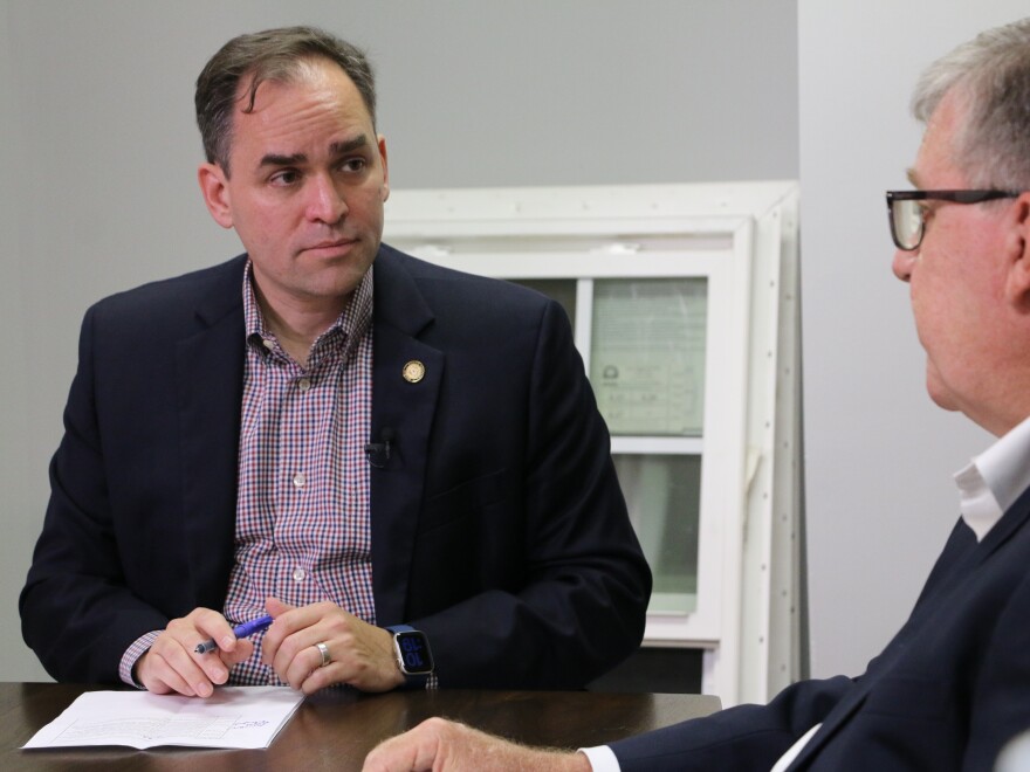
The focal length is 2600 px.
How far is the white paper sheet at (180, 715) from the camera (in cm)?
201.4
